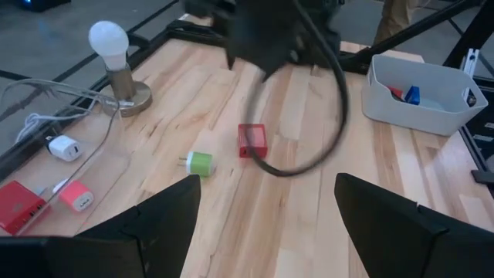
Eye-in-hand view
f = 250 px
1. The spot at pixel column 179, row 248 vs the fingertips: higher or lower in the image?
Lower
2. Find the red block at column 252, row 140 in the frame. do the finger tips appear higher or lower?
Lower
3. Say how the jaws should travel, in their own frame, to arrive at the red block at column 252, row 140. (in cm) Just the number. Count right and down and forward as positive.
-0.4, 8.8, 30.4
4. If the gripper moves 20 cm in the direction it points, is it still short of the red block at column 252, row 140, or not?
Yes
